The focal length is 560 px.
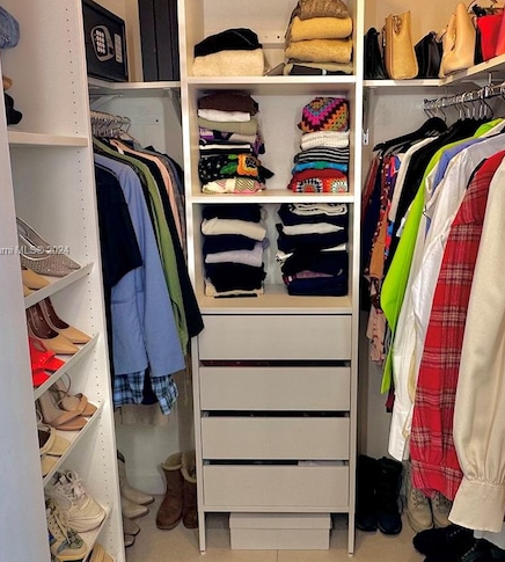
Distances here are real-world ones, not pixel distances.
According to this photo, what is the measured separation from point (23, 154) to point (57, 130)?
0.12 m

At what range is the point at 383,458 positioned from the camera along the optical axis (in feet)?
7.93

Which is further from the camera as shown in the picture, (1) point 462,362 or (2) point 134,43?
(2) point 134,43

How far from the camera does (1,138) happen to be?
938 mm

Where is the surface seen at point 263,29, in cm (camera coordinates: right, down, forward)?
(4, -98, 212)

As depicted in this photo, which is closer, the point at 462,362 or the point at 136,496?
the point at 462,362

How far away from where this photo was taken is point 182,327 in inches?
73.0

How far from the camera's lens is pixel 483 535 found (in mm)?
1193

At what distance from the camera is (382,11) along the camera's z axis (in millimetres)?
2083

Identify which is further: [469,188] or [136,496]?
[136,496]

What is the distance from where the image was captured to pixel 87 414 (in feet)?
5.05

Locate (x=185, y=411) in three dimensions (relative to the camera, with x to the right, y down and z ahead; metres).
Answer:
(-0.29, 0.57, 2.48)

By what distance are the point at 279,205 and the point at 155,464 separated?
1.28 m

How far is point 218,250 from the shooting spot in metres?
2.03

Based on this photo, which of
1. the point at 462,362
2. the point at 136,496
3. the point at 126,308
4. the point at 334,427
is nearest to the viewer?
the point at 462,362

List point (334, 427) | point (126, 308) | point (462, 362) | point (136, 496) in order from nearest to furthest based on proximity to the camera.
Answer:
point (462, 362), point (126, 308), point (334, 427), point (136, 496)

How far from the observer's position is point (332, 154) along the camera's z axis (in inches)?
76.8

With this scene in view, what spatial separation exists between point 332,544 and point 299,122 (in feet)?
5.37

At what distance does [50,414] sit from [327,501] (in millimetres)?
1094

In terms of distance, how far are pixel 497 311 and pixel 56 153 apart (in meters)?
1.11

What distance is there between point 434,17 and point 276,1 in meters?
0.62

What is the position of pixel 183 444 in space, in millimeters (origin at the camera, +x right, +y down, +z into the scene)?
(-299, 716, 2513)

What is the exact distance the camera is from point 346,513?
2269 mm
